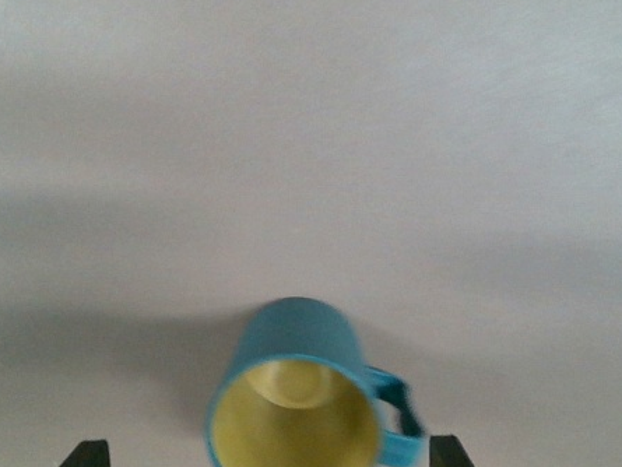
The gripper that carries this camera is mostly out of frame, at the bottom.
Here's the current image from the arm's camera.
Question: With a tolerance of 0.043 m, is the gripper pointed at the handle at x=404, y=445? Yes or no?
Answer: No.

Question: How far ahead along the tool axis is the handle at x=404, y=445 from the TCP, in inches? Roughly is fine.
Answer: 4 in.

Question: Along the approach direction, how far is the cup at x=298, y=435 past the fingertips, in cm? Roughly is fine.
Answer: 13 cm.

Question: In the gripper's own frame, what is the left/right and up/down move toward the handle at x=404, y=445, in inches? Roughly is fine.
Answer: 2 in right; 2 in down.

